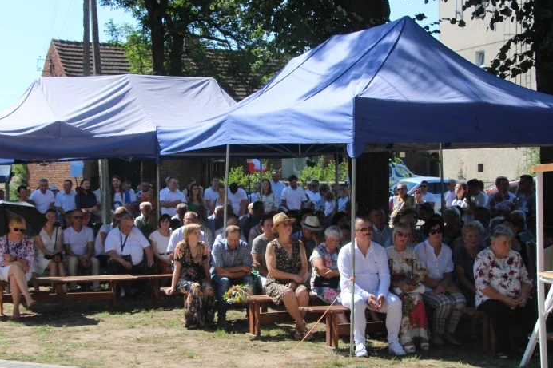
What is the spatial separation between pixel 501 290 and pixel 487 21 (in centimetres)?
3434

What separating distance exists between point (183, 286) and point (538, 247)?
448cm

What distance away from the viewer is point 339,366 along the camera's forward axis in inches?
319

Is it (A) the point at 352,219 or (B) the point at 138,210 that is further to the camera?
(B) the point at 138,210

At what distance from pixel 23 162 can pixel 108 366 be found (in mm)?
7175

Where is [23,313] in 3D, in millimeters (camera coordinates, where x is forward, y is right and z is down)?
(11521, -3552, 1817)

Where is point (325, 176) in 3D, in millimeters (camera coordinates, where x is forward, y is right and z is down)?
(36566, 2165, -349)

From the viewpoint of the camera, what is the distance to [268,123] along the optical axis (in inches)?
375

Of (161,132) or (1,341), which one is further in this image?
(161,132)

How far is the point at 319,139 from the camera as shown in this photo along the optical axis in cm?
857

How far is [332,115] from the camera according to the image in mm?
8552

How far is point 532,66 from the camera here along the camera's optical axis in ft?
42.8

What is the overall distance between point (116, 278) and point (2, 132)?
288 cm

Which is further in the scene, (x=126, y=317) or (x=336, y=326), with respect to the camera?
(x=126, y=317)

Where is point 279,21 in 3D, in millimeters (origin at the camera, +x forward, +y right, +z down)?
(15219, 50, -2960)

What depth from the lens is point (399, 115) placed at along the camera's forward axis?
841 cm

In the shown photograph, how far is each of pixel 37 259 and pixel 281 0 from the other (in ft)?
21.5

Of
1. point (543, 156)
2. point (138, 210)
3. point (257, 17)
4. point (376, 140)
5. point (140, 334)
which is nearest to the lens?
point (376, 140)

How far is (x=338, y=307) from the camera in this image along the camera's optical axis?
8.74m

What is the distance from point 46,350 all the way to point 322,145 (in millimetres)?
6554

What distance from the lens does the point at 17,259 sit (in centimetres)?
1126

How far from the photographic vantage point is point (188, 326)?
10122mm

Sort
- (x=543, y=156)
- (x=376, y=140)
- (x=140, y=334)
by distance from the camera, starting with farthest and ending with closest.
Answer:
(x=543, y=156)
(x=140, y=334)
(x=376, y=140)
